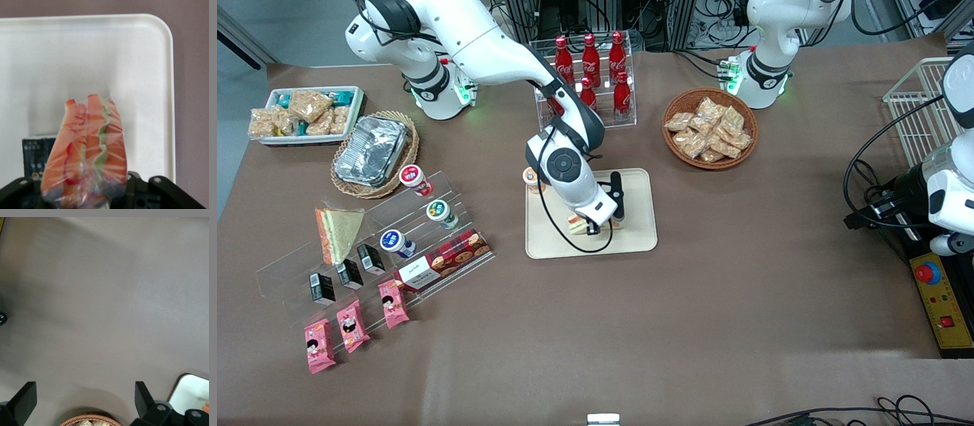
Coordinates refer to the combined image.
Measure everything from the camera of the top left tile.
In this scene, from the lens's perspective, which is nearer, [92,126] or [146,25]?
[92,126]

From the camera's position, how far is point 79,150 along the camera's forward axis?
0.091 meters

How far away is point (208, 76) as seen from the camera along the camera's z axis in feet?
0.681

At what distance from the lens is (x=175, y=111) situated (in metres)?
0.208

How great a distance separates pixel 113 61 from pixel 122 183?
0.518 ft

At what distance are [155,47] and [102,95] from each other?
89 millimetres

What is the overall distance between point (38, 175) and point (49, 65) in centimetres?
13.1

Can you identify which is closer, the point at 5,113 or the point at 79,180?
the point at 79,180

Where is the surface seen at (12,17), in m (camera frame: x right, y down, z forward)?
(-0.120, -0.113, 0.218)

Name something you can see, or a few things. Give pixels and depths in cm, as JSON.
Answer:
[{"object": "sandwich", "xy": [89, 148], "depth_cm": 9.2}, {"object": "cream tray", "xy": [149, 65], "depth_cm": 20.9}, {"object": "small black packet", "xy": [36, 154], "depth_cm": 18.5}]

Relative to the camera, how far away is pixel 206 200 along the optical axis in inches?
8.08

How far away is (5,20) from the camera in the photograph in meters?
0.212

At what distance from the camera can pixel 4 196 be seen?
0.094 metres

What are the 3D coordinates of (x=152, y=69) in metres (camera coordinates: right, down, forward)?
(0.061, -0.044, 0.209)

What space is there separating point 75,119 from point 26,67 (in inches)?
5.56

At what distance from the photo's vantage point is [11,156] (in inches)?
8.45

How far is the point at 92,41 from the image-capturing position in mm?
213

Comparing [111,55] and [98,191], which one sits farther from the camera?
[111,55]
